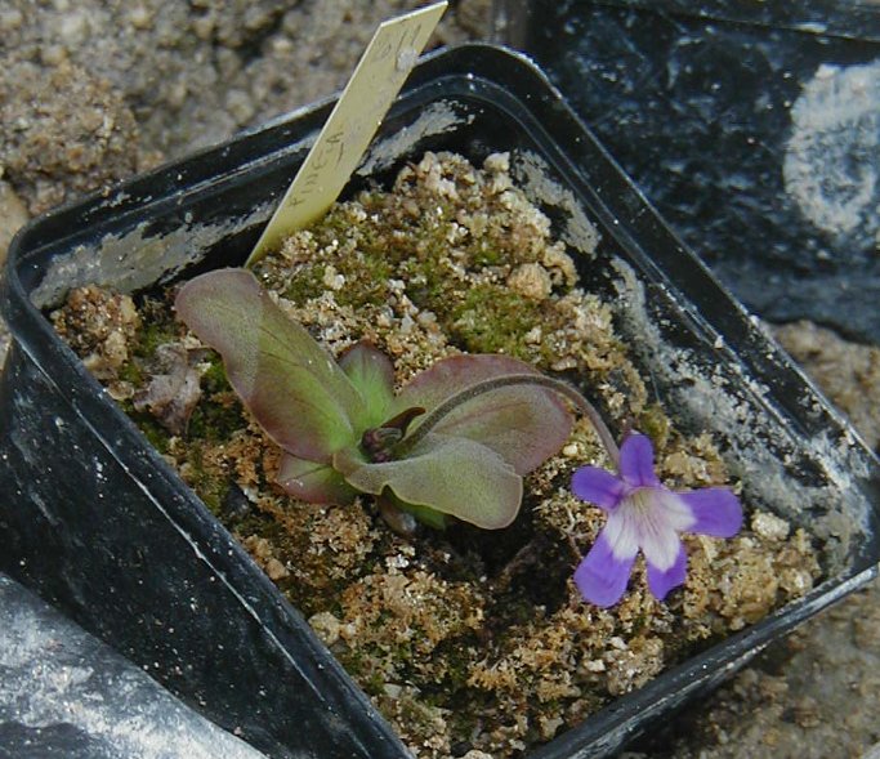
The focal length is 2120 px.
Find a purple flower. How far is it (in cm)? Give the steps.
Position in the image: (646, 523)
Edge pixels: (575, 576), (726, 487)
Apparent size = sqrt((726 - 575)^2 + (576 - 487)^2) = 175 px
Actual size ≈ 1.9 cm
Depth = focal length * actual size / apparent size = 2120 * 1.9 / 175 = 23.0 cm
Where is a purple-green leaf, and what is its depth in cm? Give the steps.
Position in the image: (273, 365)
Edge pixels: (196, 277), (345, 445)
Apparent size = sqrt((345 - 196)^2 + (445 - 277)^2) = 225 px
Actual size ≈ 2.5 cm
Depth = focal length * actual size / apparent size = 2120 * 2.5 / 225 = 23.6 cm
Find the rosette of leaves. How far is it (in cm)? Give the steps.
Position in the image: (373, 420)
Edge pixels: (179, 316), (527, 470)
Apparent size = sqrt((527 - 179)^2 + (470 - 316)^2) = 381 px
Actual size ≈ 4.3 cm
Depth = focal length * actual size / apparent size = 2120 * 4.3 / 381 = 23.9 cm
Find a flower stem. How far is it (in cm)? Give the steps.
Position in the image: (506, 384)
Edge pixels: (432, 410), (594, 407)
Apparent size = sqrt((594 - 432)^2 + (410 - 407)^2) = 162 px
Actual size ≈ 1.8 cm
Depth = focal length * actual size / apparent size = 2120 * 1.8 / 162 = 23.6 cm
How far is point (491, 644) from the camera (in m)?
0.242
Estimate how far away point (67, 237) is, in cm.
23.9
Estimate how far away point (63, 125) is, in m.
0.290
